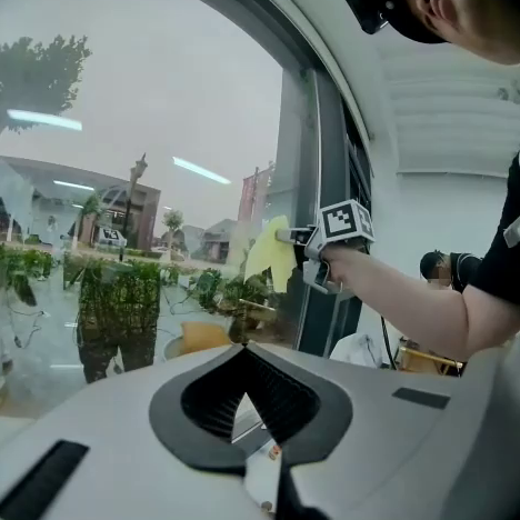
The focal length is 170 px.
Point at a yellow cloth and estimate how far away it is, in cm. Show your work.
Pixel: (268, 252)
Edge pixels: (255, 244), (294, 259)
Span in pixels = sqrt((294 - 255)**2 + (259 - 244)**2) = 42 px
True span ~ 10.0 cm
Distance = focal length * true span / span in pixels = 170 * 10.0 / 42 = 40.5 cm
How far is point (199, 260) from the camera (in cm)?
50.7
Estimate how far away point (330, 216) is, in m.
0.27
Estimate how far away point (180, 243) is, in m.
0.47
